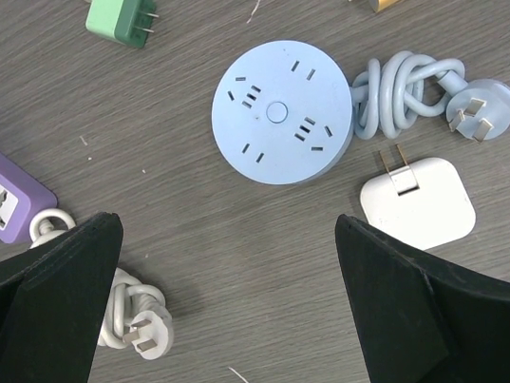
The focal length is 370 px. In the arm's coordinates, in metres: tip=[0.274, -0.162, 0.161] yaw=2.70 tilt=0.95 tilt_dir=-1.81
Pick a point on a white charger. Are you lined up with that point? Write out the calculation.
White charger: pixel (418, 202)
Going straight down, the gripper lands at: (280, 207)
Offset right in the image ≈ 0.095 m
Offset up in the image ≈ 0.004 m
Image right, in the arm's axes = (cos(yaw), sin(yaw)) = (cos(2.70), sin(2.70)) = (-0.904, 0.427)
Image up, in the arm's axes = (-sin(yaw), cos(yaw)) = (-0.427, -0.904)
Move = offset right × image right + offset up × image up = 0.095 × (-0.904, 0.427) + 0.004 × (-0.427, -0.904) = (-0.088, 0.037) m
Goal = tip + move = (0.274, -0.162) + (-0.088, 0.037) = (0.186, -0.125) m
Distance to move = √((-0.088)² + 0.037²) = 0.095 m
Lined up (within 0.02 m)? 0.095 ≥ 0.02, so no
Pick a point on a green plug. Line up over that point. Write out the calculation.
Green plug: pixel (120, 15)
Going straight down, the gripper lands at: (280, 207)
Offset right in the image ≈ -0.122 m
Offset up in the image ≈ 0.153 m
Image right, in the arm's axes = (cos(yaw), sin(yaw)) = (cos(2.70), sin(2.70)) = (-0.904, 0.427)
Image up, in the arm's axes = (-sin(yaw), cos(yaw)) = (-0.427, -0.904)
Move = offset right × image right + offset up × image up = -0.122 × (-0.904, 0.427) + 0.153 × (-0.427, -0.904) = (0.045, -0.190) m
Goal = tip + move = (0.274, -0.162) + (0.045, -0.190) = (0.319, -0.352) m
Distance to move = √(0.045² + (-0.190)²) = 0.195 m
Lined up to begin with (within 0.02 m)? 0.195 ≥ 0.02, so no
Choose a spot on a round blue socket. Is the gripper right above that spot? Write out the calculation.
Round blue socket: pixel (283, 112)
Going straight down, the gripper lands at: (280, 207)
Offset right in the image ≈ 0.009 m
Offset up in the image ≈ 0.066 m
Image right, in the arm's axes = (cos(yaw), sin(yaw)) = (cos(2.70), sin(2.70)) = (-0.904, 0.427)
Image up, in the arm's axes = (-sin(yaw), cos(yaw)) = (-0.427, -0.904)
Move = offset right × image right + offset up × image up = 0.009 × (-0.904, 0.427) + 0.066 × (-0.427, -0.904) = (-0.036, -0.056) m
Goal = tip + move = (0.274, -0.162) + (-0.036, -0.056) = (0.238, -0.218) m
Distance to move = √((-0.036)² + (-0.056)²) = 0.067 m
Lined up (within 0.02 m)? 0.067 ≥ 0.02, so no
